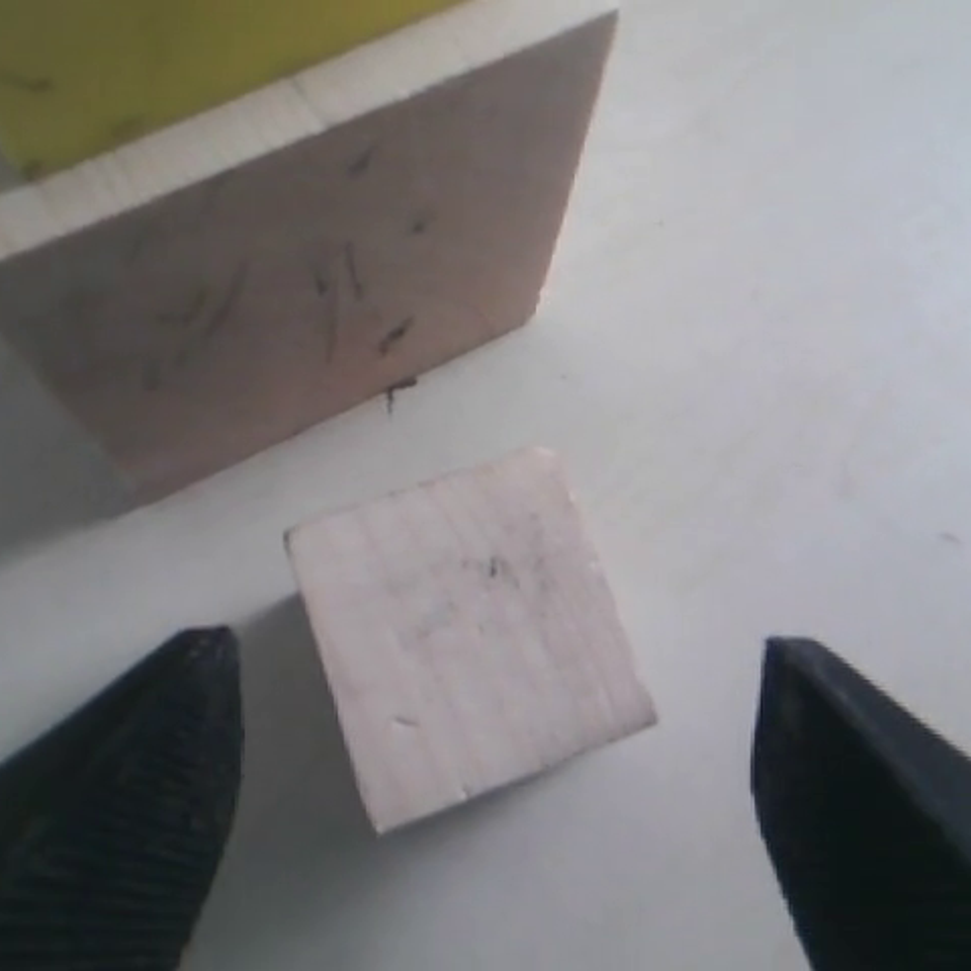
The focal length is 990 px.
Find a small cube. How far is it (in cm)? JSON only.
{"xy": [474, 646], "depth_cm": 12.7}
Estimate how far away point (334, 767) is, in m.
0.157
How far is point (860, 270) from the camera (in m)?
0.199
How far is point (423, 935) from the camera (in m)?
0.150
